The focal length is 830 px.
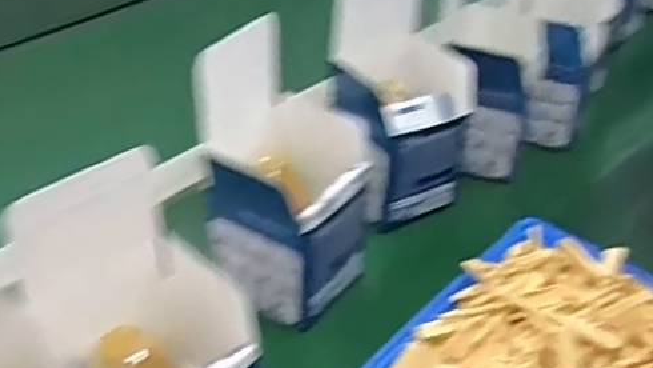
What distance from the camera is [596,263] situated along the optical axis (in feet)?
1.832

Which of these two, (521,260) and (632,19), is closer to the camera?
(521,260)

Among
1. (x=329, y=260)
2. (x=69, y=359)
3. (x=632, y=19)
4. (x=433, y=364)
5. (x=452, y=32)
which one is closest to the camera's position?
(x=69, y=359)

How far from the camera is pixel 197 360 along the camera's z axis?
1.526ft

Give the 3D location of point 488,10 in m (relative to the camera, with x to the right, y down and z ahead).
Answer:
(0.144, -0.154, 0.738)

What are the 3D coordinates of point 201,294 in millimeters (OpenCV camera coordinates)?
(-69, 61, 469)

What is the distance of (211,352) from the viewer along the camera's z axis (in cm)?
46.8

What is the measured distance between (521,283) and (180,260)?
22.9 centimetres

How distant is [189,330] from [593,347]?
0.237 m

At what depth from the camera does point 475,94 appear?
660 mm

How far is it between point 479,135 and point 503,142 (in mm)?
21

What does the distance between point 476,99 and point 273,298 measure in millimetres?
235

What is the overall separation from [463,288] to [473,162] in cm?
20.2

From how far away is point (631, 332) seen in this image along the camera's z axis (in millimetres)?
508

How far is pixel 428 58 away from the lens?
67.4 cm

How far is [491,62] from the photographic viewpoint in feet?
2.190

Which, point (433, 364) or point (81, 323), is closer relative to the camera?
point (81, 323)

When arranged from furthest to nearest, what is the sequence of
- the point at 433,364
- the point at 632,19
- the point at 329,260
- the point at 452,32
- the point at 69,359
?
the point at 632,19 → the point at 452,32 → the point at 329,260 → the point at 433,364 → the point at 69,359

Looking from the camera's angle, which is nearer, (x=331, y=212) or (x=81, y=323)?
(x=81, y=323)

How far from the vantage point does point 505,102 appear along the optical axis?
2.261 ft

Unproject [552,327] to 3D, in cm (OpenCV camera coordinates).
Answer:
(13.9, 8.8, 50.0)

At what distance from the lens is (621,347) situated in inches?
19.60

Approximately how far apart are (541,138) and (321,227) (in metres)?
0.325
